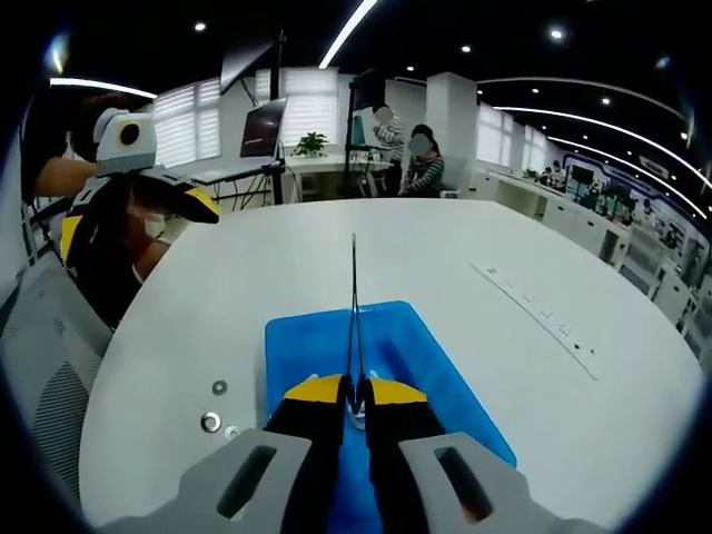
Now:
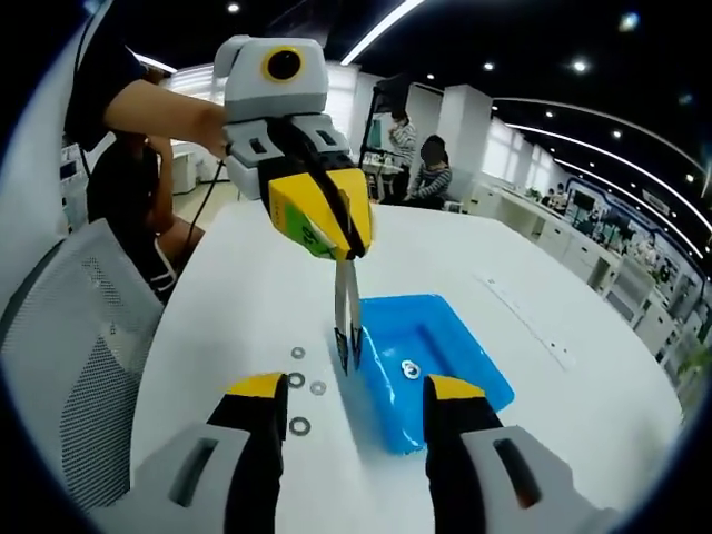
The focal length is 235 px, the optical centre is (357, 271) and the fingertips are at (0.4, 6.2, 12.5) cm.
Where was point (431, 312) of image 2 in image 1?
[395, 323]
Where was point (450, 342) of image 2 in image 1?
[415, 356]
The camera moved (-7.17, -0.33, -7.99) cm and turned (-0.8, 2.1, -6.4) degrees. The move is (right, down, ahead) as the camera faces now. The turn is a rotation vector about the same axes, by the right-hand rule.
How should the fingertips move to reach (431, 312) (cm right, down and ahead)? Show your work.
In image 1: (395, 323)
Lens distortion: small
Without the rotation = (395, 323) rotated by (0.8, -2.1, 6.4) degrees = (380, 323)
Disparity in x = 380 - 431 = -51 px
Pixels from centre = 380 - 357 = 23 px
Depth = (focal length × move right - pixels from centre × move ahead) / disparity = (235 × (-7.17) - 23 × (-7.99)) / (-51) = (-1684.95 - (-183.77)) / (-51) = -1501.18 / (-51) = 29.4 cm
Right of the camera ≈ 9.7 cm
Down from the camera ≈ 5.3 cm
Offset = (right, down, depth) - fingertips = (9.7, 5.3, 29.4) - (0.4, 6.2, 12.5) = (9.3, -0.9, 16.9) cm
If I closed now, would that point be between the fingertips? no
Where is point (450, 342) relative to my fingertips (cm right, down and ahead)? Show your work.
In image 1: (415, 356)
Lens distortion: too large to triangulate
Estimated depth ≈ 25.6 cm
Right of the camera ≈ 11.0 cm
Down from the camera ≈ 8.4 cm
Offset = (right, down, depth) - fingertips = (11.0, 8.4, 25.6) - (0.4, 6.2, 12.5) = (10.6, 2.2, 13.1) cm
If I closed now, would that point be between the fingertips? no
